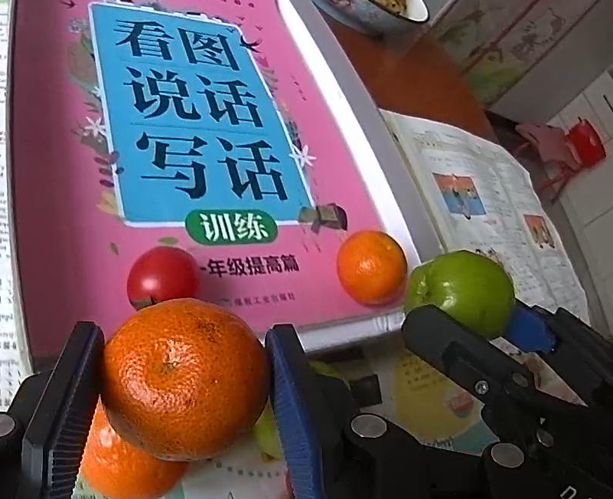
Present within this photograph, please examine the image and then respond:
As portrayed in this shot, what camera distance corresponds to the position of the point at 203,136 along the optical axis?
0.807 ft

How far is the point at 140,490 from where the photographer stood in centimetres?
13.3

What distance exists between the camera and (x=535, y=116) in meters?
2.722

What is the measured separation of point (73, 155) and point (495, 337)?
203mm

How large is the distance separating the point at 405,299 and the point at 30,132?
18.3cm

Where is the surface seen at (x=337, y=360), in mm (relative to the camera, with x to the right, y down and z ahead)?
(17, 58, 243)

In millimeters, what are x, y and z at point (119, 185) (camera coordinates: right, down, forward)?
(-85, -29, 203)

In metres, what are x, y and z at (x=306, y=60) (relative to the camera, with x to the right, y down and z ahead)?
(0.005, -0.144, 0.345)

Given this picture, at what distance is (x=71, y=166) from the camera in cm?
19.2

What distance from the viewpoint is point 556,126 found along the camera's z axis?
9.141 feet

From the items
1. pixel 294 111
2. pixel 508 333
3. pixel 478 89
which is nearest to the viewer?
pixel 508 333

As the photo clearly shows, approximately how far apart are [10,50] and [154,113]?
8.6 centimetres

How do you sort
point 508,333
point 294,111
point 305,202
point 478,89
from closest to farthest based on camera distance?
point 508,333 → point 305,202 → point 294,111 → point 478,89

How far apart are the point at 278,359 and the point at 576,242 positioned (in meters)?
3.198

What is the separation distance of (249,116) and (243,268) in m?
0.103

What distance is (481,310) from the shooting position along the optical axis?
0.174 metres

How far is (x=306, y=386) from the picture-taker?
9.8 cm

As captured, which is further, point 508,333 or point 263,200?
point 263,200

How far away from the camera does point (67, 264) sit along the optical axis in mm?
171

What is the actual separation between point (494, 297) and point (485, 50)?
212.8cm

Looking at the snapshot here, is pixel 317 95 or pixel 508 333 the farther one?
pixel 317 95

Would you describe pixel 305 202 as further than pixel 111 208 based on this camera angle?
Yes

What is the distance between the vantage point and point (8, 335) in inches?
6.07
